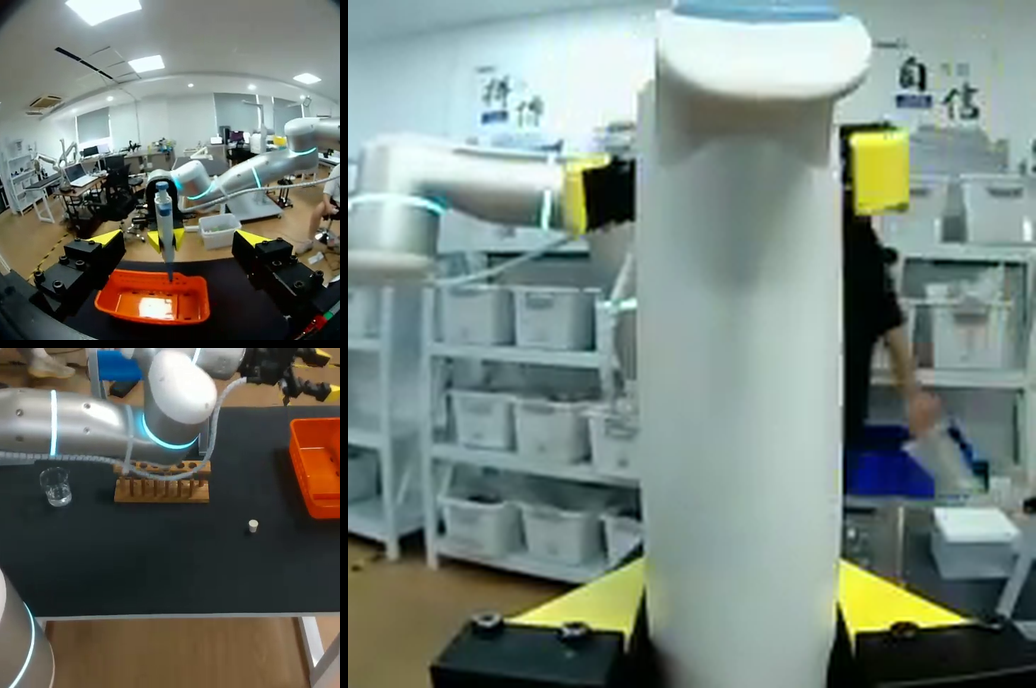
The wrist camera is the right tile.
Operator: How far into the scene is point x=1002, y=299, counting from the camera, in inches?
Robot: 77.5
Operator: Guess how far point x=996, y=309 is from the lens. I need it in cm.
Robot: 198.9
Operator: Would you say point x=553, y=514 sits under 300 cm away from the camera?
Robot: yes
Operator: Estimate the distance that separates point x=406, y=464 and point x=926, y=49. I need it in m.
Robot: 2.998
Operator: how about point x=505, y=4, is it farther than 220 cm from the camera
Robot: yes
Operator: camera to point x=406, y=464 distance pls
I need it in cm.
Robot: 291.5
